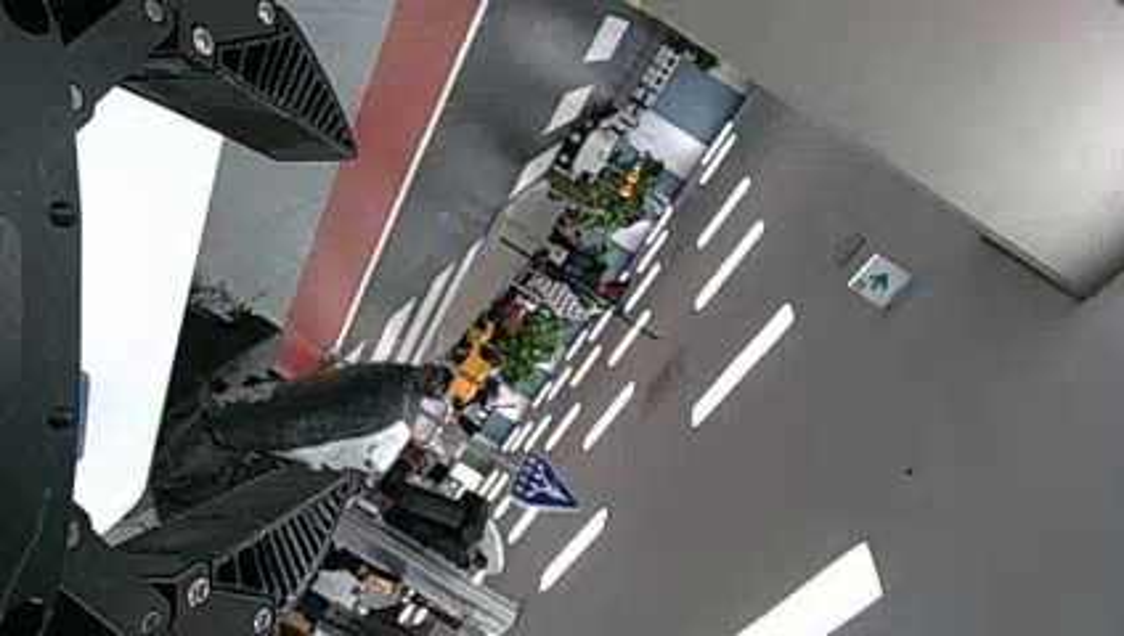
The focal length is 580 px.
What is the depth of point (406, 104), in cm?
284.3
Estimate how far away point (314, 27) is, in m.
1.631
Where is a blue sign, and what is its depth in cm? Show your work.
Position in the image: (539, 486)
Endpoints: (512, 482), (563, 482)
Apparent span = 563 - 512 = 51 px
Actual span ~ 35.0 cm
Depth = focal length * actual span / apparent span = 580 * 35.0 / 51 = 398.0 cm
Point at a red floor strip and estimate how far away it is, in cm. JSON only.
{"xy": [383, 160], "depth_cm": 298.4}
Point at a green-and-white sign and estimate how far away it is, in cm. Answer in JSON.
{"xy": [878, 282], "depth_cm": 303.8}
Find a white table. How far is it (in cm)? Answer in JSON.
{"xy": [141, 266], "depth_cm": 51.1}
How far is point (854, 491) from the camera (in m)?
2.525
